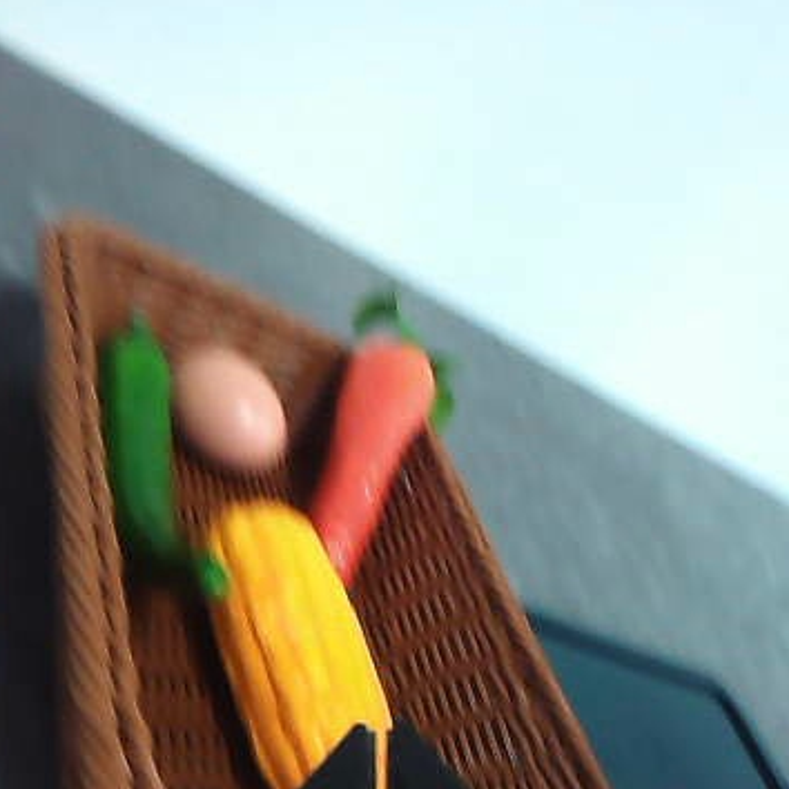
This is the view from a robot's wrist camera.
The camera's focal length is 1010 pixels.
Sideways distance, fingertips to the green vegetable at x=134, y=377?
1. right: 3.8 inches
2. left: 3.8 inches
2
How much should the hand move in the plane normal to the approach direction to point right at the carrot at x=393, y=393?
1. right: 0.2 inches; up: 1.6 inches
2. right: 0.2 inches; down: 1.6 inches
2
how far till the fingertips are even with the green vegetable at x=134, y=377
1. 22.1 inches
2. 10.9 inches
2
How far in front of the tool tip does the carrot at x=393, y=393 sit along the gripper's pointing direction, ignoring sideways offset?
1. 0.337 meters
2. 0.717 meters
1
